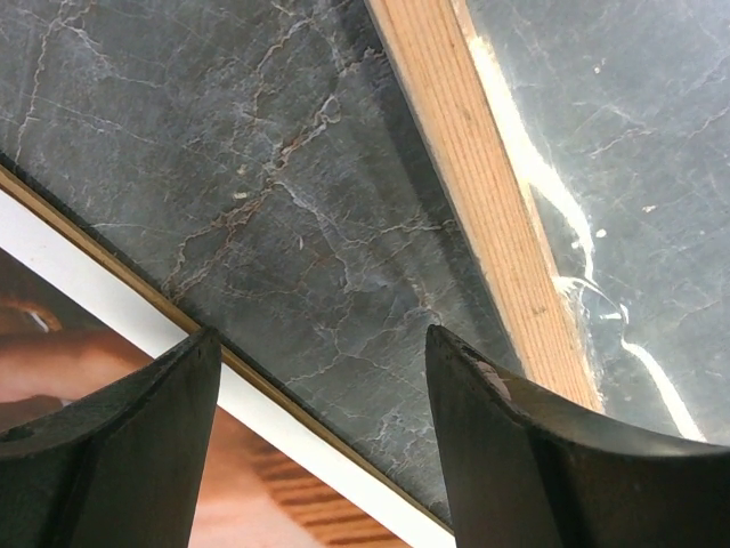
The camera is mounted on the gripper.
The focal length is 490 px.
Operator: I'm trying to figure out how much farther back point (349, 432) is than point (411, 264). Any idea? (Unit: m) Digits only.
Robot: 0.029
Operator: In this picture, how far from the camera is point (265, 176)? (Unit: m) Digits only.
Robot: 0.134
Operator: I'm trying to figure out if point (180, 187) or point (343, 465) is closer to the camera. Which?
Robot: point (180, 187)
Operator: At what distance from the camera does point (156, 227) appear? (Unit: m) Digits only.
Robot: 0.139
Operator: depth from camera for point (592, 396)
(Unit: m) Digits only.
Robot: 0.167
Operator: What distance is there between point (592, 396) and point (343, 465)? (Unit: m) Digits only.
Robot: 0.087
